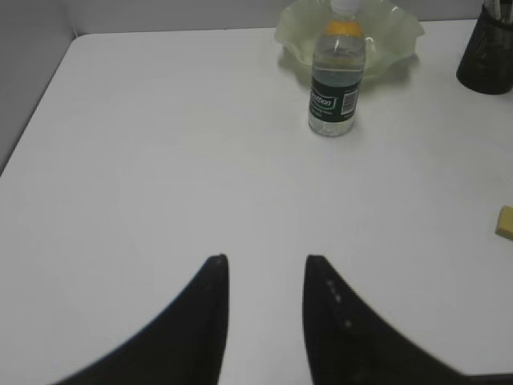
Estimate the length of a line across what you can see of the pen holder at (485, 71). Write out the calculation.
Real size ≈ 9.4 cm
Opposite edges: (479, 91), (507, 23)
Size in the image = √((507 − 479)² + (91 − 23)²) = 74 px
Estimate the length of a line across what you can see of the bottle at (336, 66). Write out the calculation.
Real size ≈ 5.6 cm
Opposite edges: (312, 65), (363, 69)
Size in the image = √((363 − 312)² + (69 − 65)²) = 51 px
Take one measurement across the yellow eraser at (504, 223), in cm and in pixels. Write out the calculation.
Real size ≈ 3.3 cm
Opposite edges: (504, 206), (504, 237)
Size in the image = 237 − 206 = 31 px
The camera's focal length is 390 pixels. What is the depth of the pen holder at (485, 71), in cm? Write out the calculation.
Depth = focal length × real size ÷ size in the image = 390 × 9.4 ÷ 74 = 49.5 cm
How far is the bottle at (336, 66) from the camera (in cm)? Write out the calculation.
Depth = focal length × real size ÷ size in the image = 390 × 5.6 ÷ 51 = 42.8 cm
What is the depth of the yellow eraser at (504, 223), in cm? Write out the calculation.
Depth = focal length × real size ÷ size in the image = 390 × 3.3 ÷ 31 = 41.5 cm
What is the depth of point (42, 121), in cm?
53.2
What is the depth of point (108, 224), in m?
0.42
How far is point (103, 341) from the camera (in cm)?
33.6
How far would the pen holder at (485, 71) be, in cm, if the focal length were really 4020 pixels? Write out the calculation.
Depth = focal length × real size ÷ size in the image = 4020 × 9.4 ÷ 74 = 510.6 cm
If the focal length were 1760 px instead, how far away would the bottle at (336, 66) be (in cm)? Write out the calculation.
Depth = focal length × real size ÷ size in the image = 1760 × 5.6 ÷ 51 = 193.3 cm
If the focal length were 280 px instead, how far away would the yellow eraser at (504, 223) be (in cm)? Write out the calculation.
Depth = focal length × real size ÷ size in the image = 280 × 3.3 ÷ 31 = 29.8 cm
